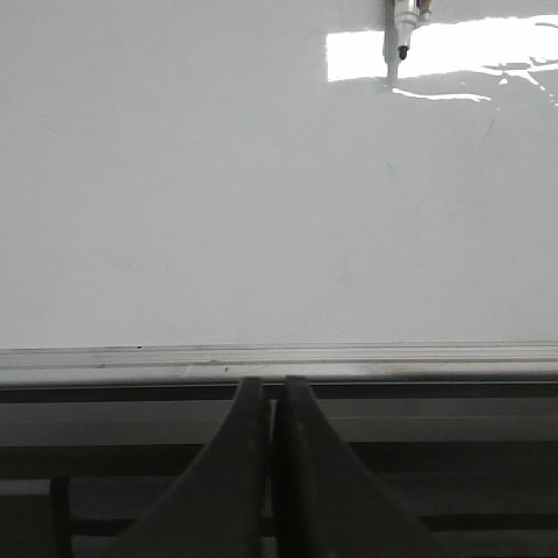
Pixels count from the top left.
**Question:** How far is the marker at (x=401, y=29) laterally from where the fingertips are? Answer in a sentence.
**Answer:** To line the gripper up with the marker at (x=401, y=29), it needs to move 0.079 m right.

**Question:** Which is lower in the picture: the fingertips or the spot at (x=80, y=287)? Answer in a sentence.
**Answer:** The fingertips are lower in the picture.

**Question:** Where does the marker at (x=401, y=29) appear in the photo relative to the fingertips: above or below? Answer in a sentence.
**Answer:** In the photo, the marker at (x=401, y=29) is above the fingertips.

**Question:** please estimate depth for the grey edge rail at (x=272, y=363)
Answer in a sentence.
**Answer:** The depth of the grey edge rail at (x=272, y=363) is 0.309 m.

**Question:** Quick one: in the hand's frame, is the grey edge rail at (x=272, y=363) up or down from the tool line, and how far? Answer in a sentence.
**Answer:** For the arm to point straight at the grey edge rail at (x=272, y=363), its up/down shift in the gripper's own frame is 0.091 m down.

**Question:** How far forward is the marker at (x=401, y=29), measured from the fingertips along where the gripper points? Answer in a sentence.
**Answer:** Only counting the approach direction, the marker at (x=401, y=29) is forward of the fingertip plane by 0.261 m.

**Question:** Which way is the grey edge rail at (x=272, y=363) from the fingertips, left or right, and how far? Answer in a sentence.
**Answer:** The lateral offset of the grey edge rail at (x=272, y=363) from the gripper fingertips is 0.003 m right.

